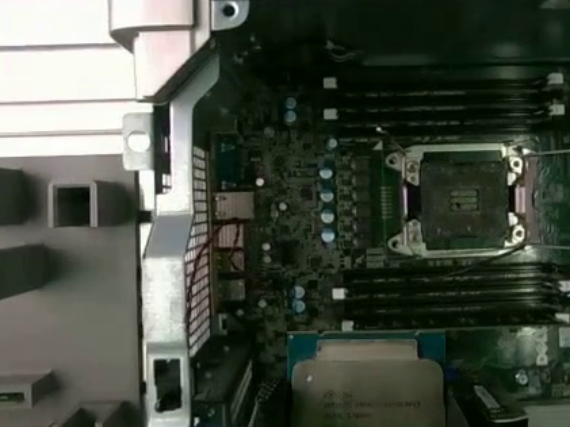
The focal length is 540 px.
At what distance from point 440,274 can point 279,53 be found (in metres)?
0.178

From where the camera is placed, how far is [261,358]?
1.193 feet

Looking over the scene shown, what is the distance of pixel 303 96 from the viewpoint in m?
0.358

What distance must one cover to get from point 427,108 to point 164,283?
22.1 cm

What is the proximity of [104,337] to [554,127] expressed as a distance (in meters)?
0.339

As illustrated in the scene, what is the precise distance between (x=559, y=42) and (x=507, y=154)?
7.9 centimetres

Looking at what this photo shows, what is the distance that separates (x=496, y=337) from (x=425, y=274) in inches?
2.52

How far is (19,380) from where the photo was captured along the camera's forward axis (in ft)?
1.217

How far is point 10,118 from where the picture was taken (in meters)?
0.390

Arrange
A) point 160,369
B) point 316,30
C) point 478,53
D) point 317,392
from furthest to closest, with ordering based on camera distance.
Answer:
point 478,53
point 316,30
point 160,369
point 317,392

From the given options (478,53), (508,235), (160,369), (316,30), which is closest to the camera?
(160,369)

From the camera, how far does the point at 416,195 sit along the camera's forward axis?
353mm

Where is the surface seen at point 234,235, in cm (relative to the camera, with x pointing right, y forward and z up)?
(-3.0, 33.5, -1.3)

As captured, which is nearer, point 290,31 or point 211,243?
point 290,31

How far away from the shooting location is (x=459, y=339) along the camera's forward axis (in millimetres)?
354

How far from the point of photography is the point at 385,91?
13.92 inches

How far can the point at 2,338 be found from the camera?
38.6 centimetres

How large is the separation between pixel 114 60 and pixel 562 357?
371mm

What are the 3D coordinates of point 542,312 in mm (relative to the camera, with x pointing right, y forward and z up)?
(170, 342, -66)

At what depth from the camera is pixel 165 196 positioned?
227mm

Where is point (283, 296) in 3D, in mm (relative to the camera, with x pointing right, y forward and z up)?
(0, 362, -55)

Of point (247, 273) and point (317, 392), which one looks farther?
point (247, 273)

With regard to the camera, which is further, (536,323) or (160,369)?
(536,323)
